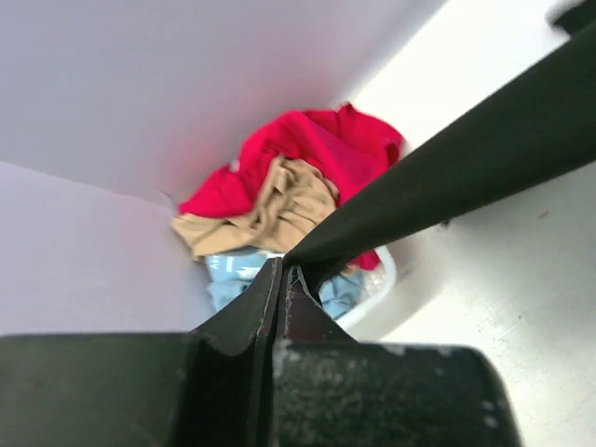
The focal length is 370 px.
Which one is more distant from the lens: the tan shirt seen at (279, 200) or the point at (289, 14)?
the tan shirt seen at (279, 200)
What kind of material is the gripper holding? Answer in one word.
Fabric
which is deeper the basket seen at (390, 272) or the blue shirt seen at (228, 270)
the blue shirt
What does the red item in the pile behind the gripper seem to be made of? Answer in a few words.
Soft cloth
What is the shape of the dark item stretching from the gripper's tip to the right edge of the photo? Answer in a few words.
A long, widening strip
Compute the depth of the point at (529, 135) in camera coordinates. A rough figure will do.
11 cm
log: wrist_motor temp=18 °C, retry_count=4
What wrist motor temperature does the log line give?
The log line gives a wrist motor temperature of 18 °C.
